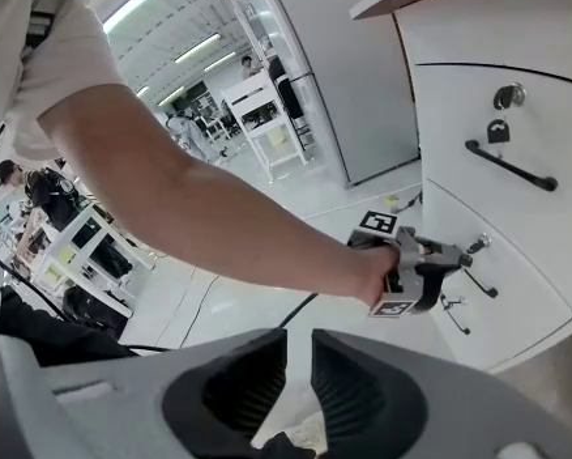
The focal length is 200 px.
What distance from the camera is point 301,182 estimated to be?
153.8cm

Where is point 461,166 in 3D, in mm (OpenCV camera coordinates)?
(242, -87, 208)

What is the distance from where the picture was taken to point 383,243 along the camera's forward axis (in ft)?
0.890

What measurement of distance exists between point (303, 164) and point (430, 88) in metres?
1.644

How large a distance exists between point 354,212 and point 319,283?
0.876 m

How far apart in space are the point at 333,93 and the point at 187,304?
1432mm

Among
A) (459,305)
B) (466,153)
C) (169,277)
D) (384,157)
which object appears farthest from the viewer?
(169,277)

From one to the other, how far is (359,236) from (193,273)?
51.22 inches

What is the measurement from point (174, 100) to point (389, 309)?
6.520 metres

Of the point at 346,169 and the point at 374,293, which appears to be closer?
the point at 374,293

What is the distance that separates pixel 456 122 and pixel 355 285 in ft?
0.826

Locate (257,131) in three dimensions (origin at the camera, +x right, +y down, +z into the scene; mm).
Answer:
(-248, -851, 1598)

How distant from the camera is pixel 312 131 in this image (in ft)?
4.280

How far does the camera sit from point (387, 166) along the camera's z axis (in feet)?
3.643

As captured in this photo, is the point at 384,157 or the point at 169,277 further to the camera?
the point at 169,277

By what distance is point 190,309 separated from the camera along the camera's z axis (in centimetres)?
106.4

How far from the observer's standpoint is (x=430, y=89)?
7.71 inches

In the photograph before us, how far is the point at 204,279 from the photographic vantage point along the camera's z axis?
3.966 ft

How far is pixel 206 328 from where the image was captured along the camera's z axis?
0.908m

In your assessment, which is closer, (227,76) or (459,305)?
(459,305)

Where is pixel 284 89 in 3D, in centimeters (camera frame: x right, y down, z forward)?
(-2.9, -136.9, 168.7)

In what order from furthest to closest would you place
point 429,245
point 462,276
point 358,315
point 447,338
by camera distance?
point 358,315, point 447,338, point 462,276, point 429,245

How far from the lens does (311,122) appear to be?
3.926 ft
